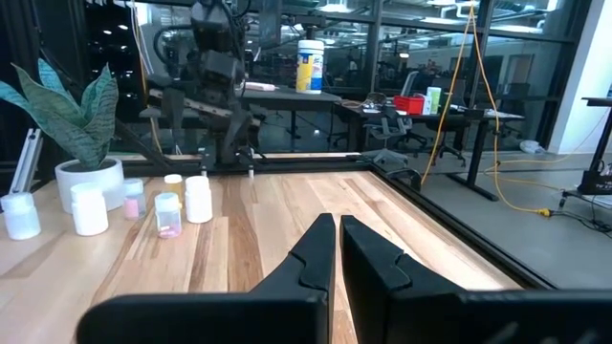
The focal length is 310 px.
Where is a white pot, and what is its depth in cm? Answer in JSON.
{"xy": [107, 177], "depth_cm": 51.3}
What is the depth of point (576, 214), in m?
2.639
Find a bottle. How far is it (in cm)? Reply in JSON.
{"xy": [22, 221], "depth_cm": 42.4}
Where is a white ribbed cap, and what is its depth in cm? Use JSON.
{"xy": [17, 202], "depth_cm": 41.7}
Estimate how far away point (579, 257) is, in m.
2.007
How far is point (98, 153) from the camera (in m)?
0.513
